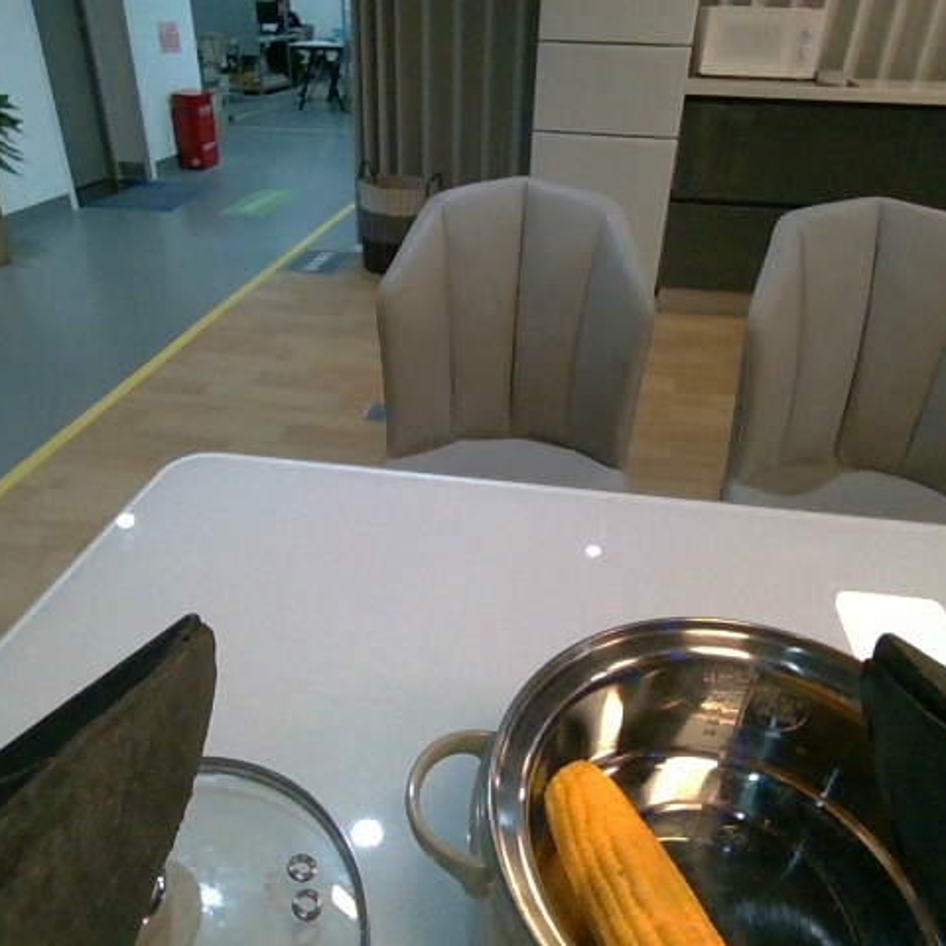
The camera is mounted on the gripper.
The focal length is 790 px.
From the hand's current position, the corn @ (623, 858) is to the right.
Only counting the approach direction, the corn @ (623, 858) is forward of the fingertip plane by 130 mm.
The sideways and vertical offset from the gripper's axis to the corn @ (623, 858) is 59 mm to the right and 233 mm down.
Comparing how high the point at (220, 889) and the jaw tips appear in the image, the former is lower.
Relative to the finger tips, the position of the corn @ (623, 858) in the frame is lower.
